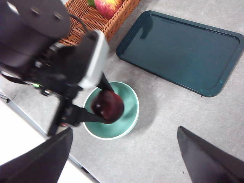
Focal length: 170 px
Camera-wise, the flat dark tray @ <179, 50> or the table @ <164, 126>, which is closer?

the table

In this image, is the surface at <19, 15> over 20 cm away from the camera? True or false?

false

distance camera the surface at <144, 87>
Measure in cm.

approx. 39.6 cm

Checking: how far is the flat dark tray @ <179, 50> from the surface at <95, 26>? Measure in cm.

approx. 26.1 cm

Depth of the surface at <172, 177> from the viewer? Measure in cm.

approx. 30.9 cm

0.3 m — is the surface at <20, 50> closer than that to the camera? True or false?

true

